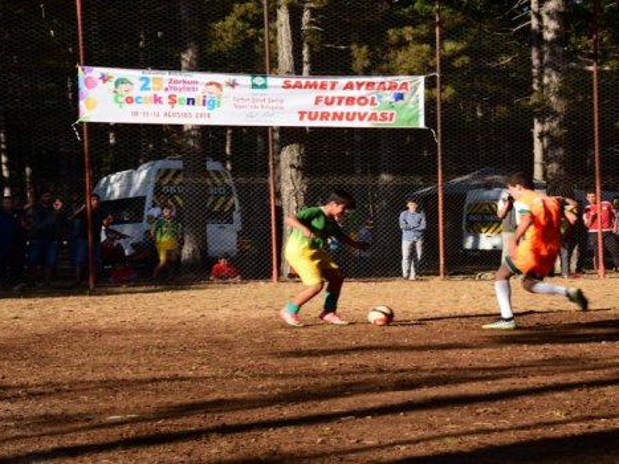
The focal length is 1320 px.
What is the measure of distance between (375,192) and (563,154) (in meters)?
4.92

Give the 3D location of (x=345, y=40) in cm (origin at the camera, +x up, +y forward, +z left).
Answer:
(449, 3088, -84)

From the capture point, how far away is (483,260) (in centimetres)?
3091

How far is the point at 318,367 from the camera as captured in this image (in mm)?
10611

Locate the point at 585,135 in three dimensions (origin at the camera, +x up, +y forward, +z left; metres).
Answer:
(2.13, 29.10, -6.11)

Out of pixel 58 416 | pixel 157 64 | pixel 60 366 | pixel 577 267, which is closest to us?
pixel 58 416

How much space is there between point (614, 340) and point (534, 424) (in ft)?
17.2

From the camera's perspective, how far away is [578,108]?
26432 millimetres

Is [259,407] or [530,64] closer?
[259,407]

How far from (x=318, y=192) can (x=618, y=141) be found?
627 inches

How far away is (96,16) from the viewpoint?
26.7 m

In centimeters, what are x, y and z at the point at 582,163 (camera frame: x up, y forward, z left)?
(165, 3178, -661)

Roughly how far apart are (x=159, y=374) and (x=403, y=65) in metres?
22.8

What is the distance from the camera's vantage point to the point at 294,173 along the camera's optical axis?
25328mm

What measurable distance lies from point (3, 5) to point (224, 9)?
5.33 m

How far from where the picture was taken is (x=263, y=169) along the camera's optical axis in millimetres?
31945

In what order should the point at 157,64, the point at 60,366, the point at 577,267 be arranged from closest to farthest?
1. the point at 60,366
2. the point at 577,267
3. the point at 157,64

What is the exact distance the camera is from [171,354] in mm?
11887

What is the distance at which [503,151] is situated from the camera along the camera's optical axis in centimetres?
3339

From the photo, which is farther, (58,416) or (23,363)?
(23,363)

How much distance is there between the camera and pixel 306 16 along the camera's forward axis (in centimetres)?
2893

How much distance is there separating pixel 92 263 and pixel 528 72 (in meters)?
11.1

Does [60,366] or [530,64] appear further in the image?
[530,64]
